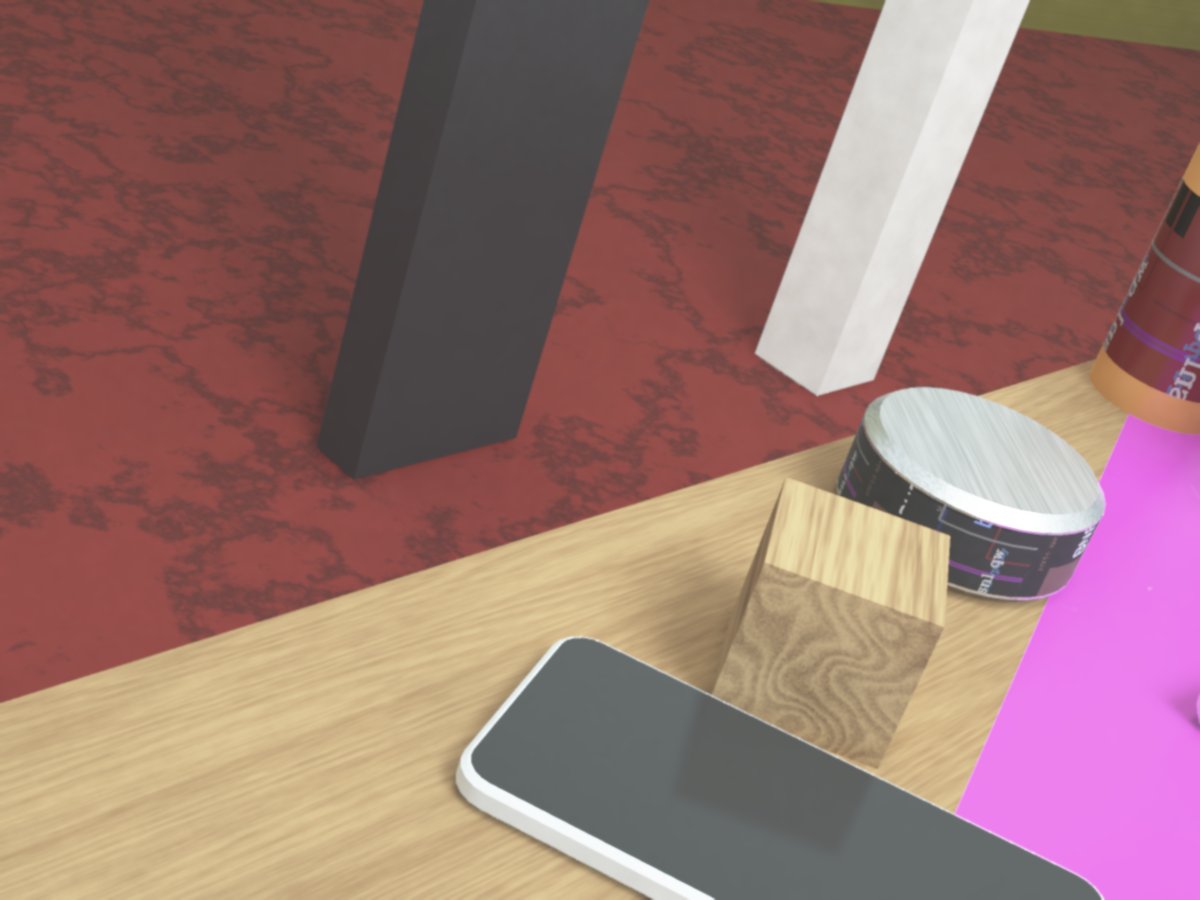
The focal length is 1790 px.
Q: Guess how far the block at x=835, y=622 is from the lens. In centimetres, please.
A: From where the picture was taken, the block at x=835, y=622 is about 46.8 centimeters away.
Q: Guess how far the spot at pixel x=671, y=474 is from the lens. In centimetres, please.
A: From where the picture was taken, the spot at pixel x=671, y=474 is about 204.8 centimeters away.
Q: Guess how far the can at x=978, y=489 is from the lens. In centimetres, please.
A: From where the picture was taken, the can at x=978, y=489 is about 56.8 centimeters away.
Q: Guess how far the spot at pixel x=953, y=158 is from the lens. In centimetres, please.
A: From where the picture was taken, the spot at pixel x=953, y=158 is about 224.2 centimeters away.
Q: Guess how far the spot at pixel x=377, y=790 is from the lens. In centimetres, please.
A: From where the picture was taken, the spot at pixel x=377, y=790 is about 42.3 centimeters away.
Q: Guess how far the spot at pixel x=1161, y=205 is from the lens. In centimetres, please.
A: From where the picture was taken, the spot at pixel x=1161, y=205 is about 353.2 centimeters away.
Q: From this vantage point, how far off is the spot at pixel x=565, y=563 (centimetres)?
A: Relative to the camera, the spot at pixel x=565, y=563 sits at a depth of 52.9 centimeters.
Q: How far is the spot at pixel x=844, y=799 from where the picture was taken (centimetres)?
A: The range from the camera to the spot at pixel x=844, y=799 is 45.7 centimeters.
